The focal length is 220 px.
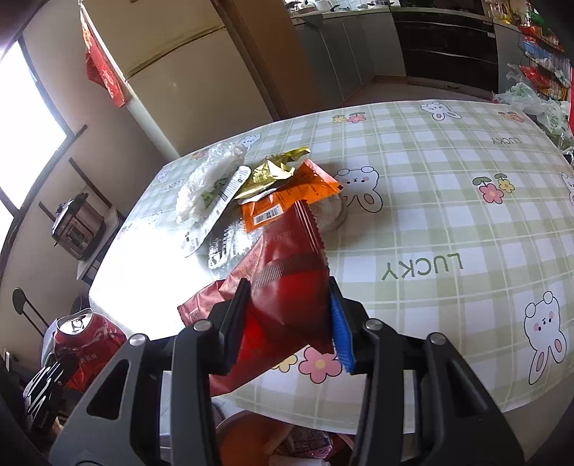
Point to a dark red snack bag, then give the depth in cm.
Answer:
(287, 287), 10.3 cm

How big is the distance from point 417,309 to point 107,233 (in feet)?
3.831

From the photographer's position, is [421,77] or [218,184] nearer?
[218,184]

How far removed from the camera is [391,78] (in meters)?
1.531

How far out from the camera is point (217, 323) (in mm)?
81

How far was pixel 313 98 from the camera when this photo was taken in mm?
1046

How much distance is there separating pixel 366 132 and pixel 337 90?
1.261 meters

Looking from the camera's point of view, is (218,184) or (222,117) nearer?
(218,184)

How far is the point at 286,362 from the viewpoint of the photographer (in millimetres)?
192

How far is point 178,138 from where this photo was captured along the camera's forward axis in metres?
0.707

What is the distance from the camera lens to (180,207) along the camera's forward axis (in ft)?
1.157

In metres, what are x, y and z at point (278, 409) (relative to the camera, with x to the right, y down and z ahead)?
(-0.009, 0.176, 0.162)

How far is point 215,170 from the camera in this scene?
0.345 m

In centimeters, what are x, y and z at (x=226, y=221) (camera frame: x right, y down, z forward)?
(-8.5, -1.2, 30.4)

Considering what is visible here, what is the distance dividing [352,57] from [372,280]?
1.839 meters

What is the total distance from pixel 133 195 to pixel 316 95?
1258 millimetres

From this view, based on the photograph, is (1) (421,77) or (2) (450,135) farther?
(1) (421,77)

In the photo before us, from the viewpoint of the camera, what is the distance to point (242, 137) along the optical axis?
0.568 metres
